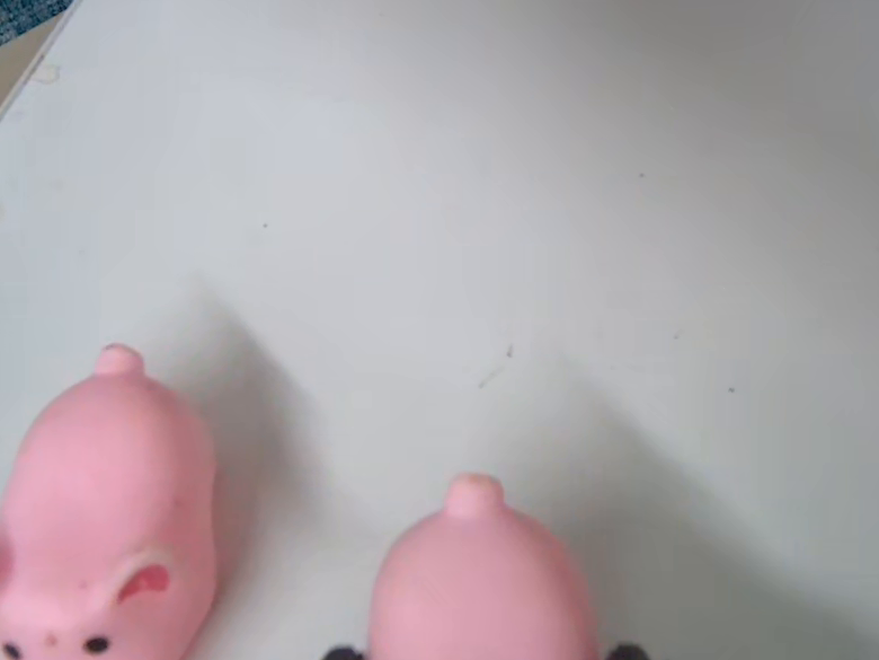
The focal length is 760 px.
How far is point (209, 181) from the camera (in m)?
0.176
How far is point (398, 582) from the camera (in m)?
0.090
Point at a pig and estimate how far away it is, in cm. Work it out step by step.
Position in the image: (96, 571)
Edges: (9, 478), (198, 628)
Apparent size = sqrt((198 - 9)**2 + (628 - 478)**2) = 241 px
Real size ~ 3.4 cm
Distance = focal length * real size / apparent size = 760 * 3.4 / 241 = 10.7 cm
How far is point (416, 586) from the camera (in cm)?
8.8
